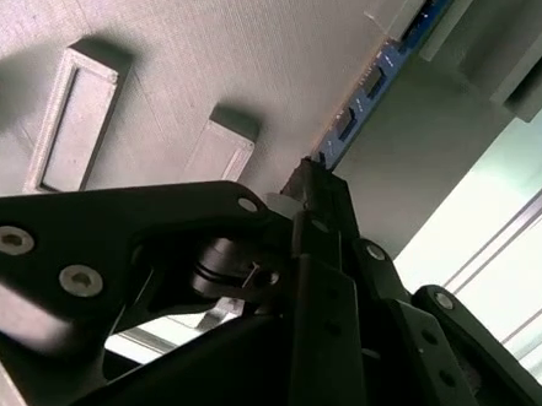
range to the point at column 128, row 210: 0.093 m.
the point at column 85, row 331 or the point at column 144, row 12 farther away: The point at column 144, row 12.
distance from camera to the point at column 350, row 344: 0.081 m.
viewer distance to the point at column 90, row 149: 0.166 m.
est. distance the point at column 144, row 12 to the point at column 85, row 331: 0.113 m.
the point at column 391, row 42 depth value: 0.147 m.
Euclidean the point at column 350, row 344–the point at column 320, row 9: 0.106 m.
